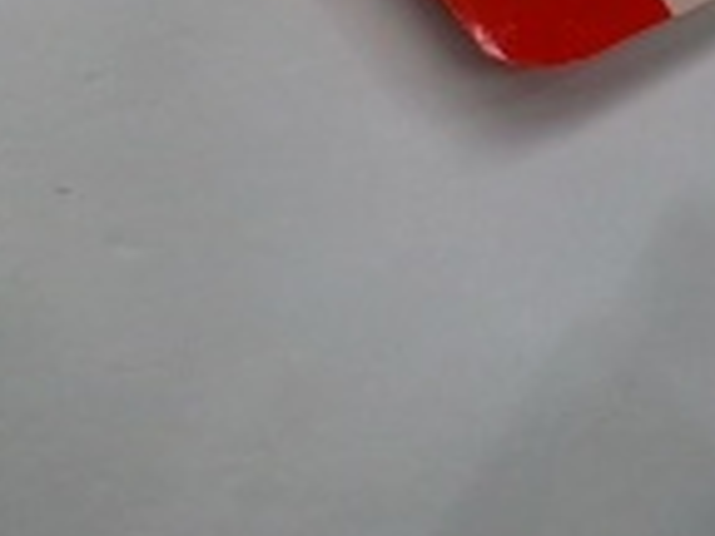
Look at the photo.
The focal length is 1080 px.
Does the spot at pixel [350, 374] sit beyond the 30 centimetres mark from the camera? No.
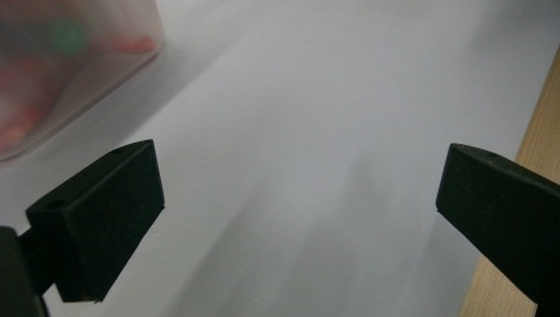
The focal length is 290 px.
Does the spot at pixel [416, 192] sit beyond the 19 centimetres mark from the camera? No.
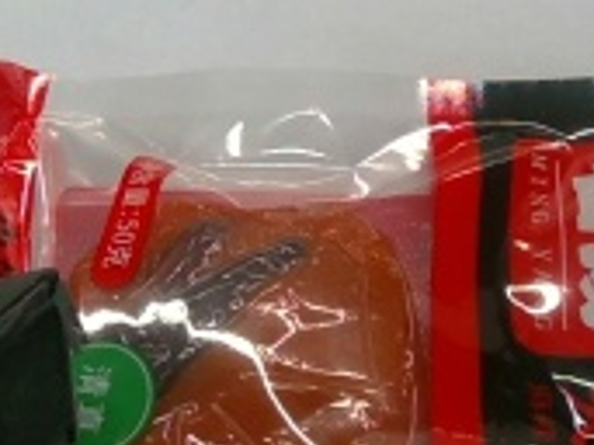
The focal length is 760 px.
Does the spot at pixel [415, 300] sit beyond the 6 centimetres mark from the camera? Yes.
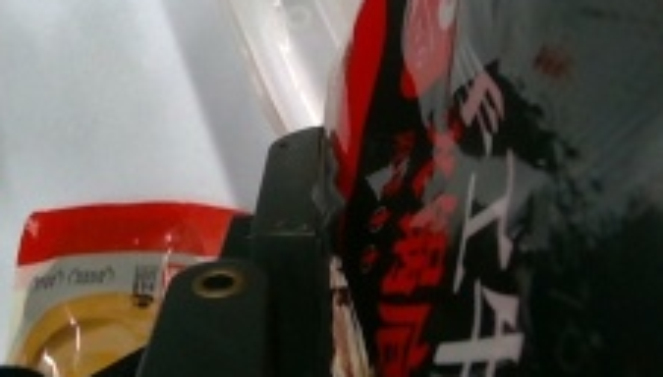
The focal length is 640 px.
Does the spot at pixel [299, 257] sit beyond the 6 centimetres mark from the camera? Yes.
